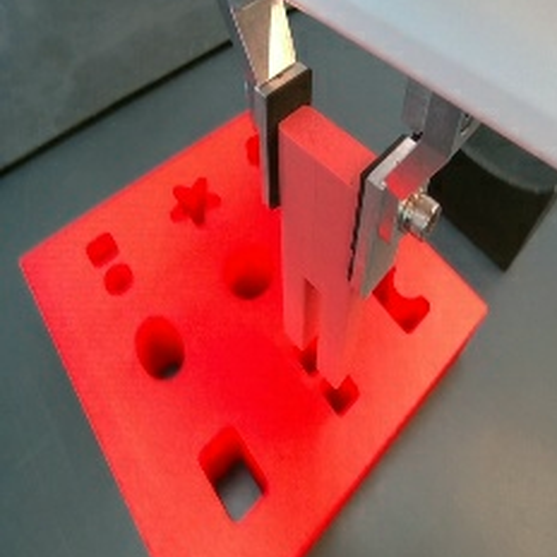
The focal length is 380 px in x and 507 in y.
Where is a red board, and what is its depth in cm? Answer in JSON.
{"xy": [162, 306], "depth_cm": 24.4}
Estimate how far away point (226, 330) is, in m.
0.239
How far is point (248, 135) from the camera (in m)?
0.316
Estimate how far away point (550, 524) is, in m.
0.244
